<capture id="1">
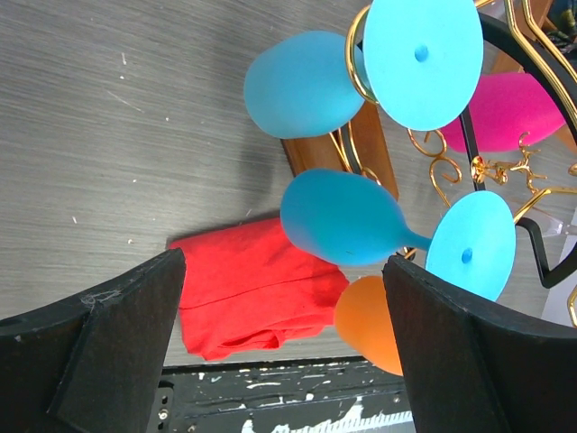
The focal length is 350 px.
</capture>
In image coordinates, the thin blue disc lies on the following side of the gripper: right.
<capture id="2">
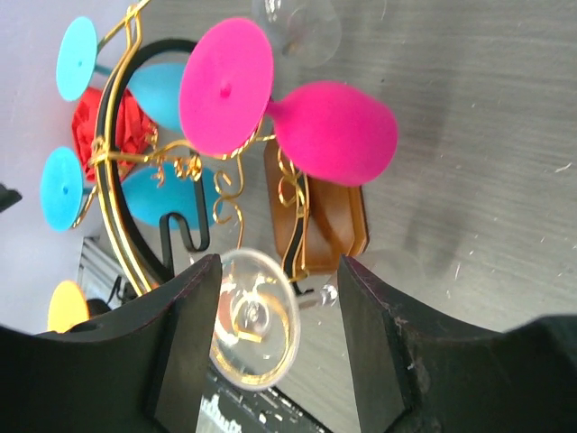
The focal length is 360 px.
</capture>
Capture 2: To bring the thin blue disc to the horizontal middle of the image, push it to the right.
